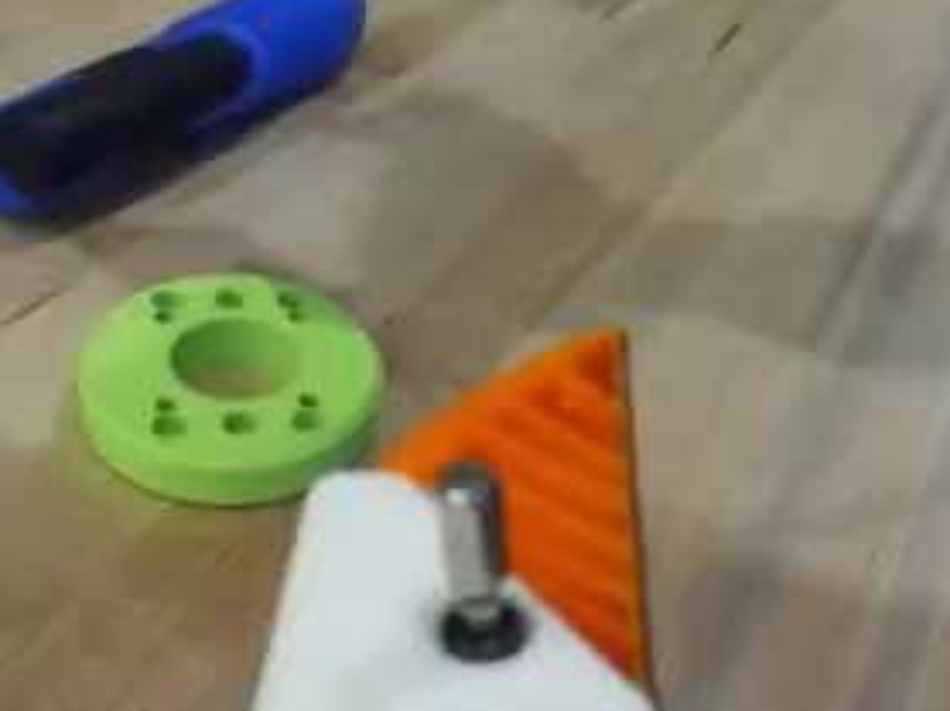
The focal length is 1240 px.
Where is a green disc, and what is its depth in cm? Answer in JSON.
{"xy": [230, 381], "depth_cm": 39.2}
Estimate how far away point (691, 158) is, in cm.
56.6
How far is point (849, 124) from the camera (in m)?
0.63
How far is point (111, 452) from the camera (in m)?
0.35
